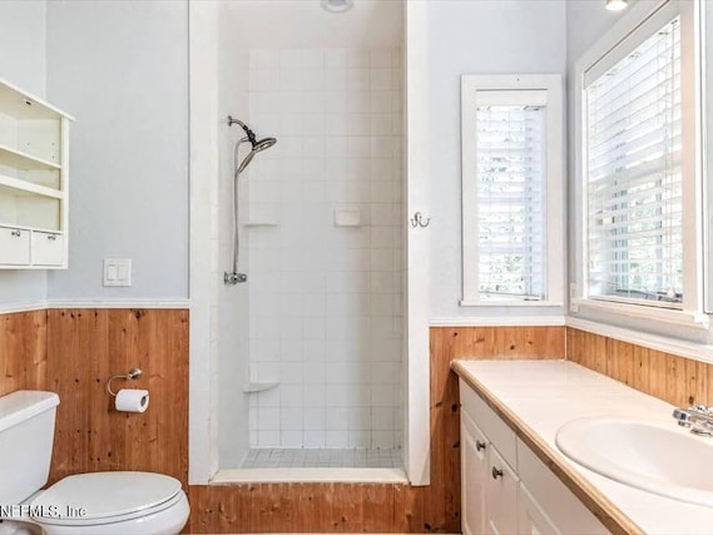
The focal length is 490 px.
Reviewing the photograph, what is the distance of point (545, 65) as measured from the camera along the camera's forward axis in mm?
2205

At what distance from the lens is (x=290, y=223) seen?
2.89 metres

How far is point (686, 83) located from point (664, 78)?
0.13 meters

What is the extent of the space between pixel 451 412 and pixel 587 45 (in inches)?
64.5

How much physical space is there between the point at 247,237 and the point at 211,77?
953 millimetres

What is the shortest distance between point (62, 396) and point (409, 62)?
6.98ft

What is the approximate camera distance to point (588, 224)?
2029mm

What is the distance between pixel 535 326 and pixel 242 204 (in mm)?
1667

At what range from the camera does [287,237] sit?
289 cm

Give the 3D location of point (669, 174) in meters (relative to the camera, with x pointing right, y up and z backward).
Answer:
(0.95, 0.28, -1.50)

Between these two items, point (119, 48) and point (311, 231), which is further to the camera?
point (311, 231)

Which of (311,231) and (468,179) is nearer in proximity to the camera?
(468,179)

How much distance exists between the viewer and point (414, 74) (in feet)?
7.13

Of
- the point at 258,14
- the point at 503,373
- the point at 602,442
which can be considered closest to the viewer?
the point at 602,442

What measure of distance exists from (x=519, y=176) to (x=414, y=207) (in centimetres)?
50

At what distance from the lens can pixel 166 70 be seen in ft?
7.09

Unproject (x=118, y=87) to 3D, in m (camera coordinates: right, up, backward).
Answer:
(-1.06, 0.80, -2.16)

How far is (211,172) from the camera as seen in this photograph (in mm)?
2163

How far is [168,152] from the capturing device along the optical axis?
7.07 ft

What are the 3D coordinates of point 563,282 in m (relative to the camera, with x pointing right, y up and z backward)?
(0.91, -0.07, -2.18)

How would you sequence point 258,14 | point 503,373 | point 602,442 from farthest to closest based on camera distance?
point 258,14, point 503,373, point 602,442

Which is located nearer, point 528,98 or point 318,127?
point 528,98

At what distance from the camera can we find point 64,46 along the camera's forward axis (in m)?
2.17
